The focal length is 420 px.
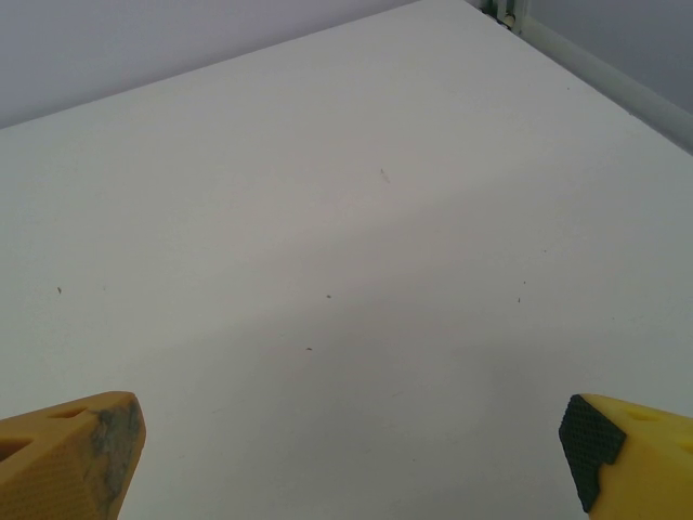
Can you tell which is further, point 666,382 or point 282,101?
point 282,101

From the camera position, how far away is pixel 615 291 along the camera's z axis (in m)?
0.18

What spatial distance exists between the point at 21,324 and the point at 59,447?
8.08 inches

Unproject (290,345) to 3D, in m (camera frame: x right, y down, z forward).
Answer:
(-0.026, 0.039, 0.192)

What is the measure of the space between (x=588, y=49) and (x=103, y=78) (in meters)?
0.43

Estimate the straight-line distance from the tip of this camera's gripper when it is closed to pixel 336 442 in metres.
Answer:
0.08

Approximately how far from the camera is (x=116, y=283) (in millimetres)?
236

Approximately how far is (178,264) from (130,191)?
0.09m

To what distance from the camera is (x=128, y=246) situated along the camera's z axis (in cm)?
25.5

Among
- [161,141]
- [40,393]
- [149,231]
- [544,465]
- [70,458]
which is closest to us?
[70,458]

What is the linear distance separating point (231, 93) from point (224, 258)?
191 millimetres

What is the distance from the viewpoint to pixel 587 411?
0.09 metres

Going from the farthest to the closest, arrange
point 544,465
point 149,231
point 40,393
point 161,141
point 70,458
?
1. point 161,141
2. point 149,231
3. point 40,393
4. point 544,465
5. point 70,458

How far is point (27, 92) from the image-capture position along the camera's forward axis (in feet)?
1.26

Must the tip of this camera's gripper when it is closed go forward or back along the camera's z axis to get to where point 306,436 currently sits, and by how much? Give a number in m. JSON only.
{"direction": "forward", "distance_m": 0.071}

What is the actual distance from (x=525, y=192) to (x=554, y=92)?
102 mm

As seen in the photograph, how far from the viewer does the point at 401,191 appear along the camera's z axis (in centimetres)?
24.5

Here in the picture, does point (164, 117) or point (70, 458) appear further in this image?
point (164, 117)

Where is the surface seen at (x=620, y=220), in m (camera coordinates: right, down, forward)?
(0.133, -0.019, 0.206)

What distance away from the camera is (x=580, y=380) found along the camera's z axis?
0.16 metres

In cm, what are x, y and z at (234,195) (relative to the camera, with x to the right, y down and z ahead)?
(-7.3, -4.0, 26.8)

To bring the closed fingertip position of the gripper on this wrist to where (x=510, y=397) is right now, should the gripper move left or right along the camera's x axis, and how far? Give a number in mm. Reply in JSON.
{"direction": "right", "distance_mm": 61}

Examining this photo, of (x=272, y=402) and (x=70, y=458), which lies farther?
(x=272, y=402)

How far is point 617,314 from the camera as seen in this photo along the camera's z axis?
17.5 centimetres

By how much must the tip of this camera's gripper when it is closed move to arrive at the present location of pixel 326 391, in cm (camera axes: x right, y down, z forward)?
(-1.0, 1.9, 8.1)

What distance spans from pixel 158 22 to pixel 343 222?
289 millimetres

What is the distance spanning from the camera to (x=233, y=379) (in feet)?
0.61
